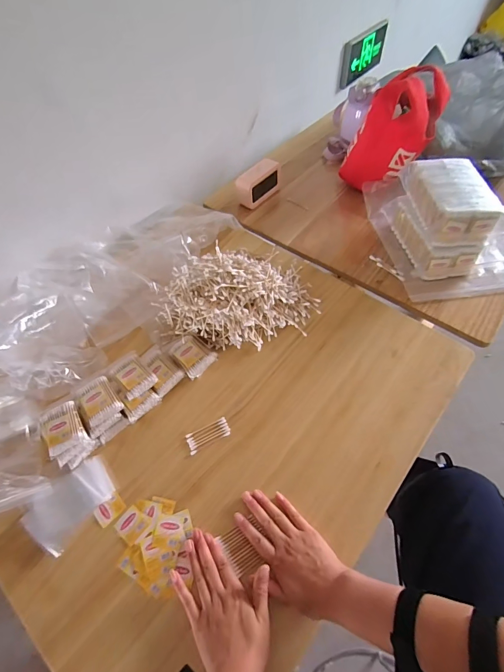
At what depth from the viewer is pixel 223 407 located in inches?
24.19

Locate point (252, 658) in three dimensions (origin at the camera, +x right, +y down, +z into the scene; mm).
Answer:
(0, 367, 393)

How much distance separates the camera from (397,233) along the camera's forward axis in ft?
2.81

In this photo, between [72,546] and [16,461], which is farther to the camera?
[16,461]

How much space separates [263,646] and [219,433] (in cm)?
28.0

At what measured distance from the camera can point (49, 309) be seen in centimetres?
67.9

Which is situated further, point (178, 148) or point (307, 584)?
point (178, 148)

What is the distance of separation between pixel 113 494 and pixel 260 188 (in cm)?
78.9

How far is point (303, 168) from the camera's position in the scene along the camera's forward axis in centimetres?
106.0

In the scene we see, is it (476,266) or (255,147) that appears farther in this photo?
(255,147)

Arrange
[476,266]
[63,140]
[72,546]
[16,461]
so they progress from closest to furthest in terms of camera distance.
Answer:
[72,546] < [16,461] < [63,140] < [476,266]

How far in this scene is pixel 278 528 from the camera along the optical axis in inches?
19.45

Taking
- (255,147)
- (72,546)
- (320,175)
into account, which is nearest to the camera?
(72,546)

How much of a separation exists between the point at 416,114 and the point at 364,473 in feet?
2.53

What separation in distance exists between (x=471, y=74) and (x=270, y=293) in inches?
33.08

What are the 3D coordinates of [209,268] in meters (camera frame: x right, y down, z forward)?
(-0.078, -0.126, 0.642)

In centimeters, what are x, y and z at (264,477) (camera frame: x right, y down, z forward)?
(2.0, 22.7, 55.4)

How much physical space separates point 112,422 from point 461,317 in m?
0.71

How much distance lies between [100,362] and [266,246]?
0.46 metres

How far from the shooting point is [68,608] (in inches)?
18.92

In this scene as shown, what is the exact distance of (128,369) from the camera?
622 mm

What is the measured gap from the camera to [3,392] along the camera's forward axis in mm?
614

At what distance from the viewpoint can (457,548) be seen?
48.4 centimetres
